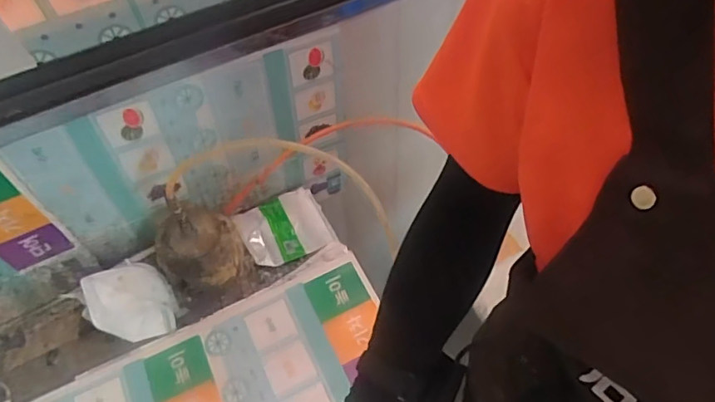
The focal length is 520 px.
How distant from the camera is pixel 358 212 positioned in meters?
1.10

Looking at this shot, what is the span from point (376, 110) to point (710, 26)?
2.201ft

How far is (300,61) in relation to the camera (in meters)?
0.76

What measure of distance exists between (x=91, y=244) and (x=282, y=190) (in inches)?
12.89

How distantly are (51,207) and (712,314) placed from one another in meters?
0.76

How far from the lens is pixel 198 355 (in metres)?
0.78

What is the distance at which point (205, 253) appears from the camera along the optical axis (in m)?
0.77

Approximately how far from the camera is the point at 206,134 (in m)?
0.77

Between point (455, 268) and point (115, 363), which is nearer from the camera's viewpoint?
point (455, 268)

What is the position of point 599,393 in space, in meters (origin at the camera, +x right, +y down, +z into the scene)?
(0.168, 0.134, 0.361)

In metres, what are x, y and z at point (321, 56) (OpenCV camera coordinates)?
(-0.053, -0.214, 0.766)

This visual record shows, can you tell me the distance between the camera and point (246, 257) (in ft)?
2.85

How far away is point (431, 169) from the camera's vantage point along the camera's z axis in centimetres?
111.9

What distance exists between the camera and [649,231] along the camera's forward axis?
0.27m

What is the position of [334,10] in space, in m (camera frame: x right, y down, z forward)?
(-0.031, -0.263, 0.716)

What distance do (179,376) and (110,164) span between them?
32.4 centimetres

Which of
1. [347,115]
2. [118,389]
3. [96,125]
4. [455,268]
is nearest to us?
[455,268]

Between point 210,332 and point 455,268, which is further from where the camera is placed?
point 210,332

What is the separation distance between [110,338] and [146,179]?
254mm

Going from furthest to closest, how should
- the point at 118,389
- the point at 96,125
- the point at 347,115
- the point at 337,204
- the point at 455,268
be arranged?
the point at 337,204
the point at 347,115
the point at 118,389
the point at 96,125
the point at 455,268

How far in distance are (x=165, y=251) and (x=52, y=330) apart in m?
0.25

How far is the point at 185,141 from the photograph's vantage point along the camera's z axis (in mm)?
759

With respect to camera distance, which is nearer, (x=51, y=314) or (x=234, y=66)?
(x=234, y=66)
